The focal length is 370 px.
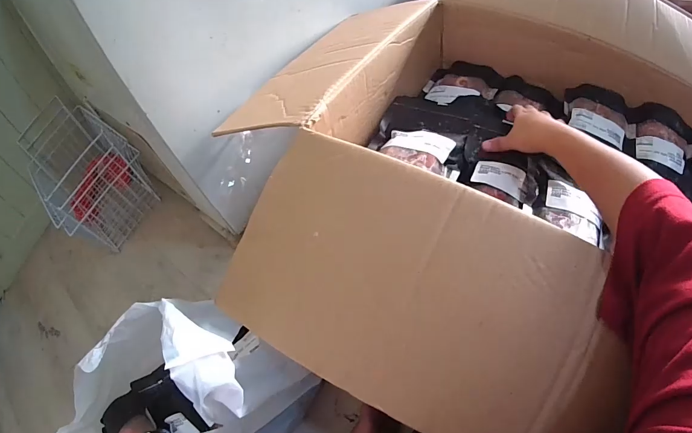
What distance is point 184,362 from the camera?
27.7cm

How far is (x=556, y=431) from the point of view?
226 mm

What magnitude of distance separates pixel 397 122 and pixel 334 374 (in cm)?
38.3

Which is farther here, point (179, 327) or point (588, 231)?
point (588, 231)

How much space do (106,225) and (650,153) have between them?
49.60 inches

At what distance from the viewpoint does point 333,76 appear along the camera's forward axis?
0.461 m

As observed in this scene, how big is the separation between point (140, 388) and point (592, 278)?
0.682 metres

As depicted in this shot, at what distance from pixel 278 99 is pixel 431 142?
8.46 inches

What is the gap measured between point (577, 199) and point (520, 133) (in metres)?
0.110

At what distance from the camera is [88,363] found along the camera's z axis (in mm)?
340

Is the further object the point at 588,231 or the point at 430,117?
the point at 430,117

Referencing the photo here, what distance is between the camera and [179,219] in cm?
89.7

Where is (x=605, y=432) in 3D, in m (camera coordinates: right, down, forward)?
(0.208, 0.166, 0.206)

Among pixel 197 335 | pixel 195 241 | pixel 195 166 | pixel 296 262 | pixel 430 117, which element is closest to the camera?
pixel 197 335

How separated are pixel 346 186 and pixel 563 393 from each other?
0.266 meters

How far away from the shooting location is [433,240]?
310mm

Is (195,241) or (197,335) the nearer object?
(197,335)

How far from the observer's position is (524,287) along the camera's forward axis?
274 mm

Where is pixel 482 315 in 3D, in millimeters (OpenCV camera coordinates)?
(110, 79, 280)

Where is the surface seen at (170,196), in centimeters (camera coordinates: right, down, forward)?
(-47.9, -6.6, 93.9)

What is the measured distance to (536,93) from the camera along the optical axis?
1.902 ft

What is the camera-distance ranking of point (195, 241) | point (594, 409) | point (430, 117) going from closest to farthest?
point (594, 409), point (430, 117), point (195, 241)

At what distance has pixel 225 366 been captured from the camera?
306 mm
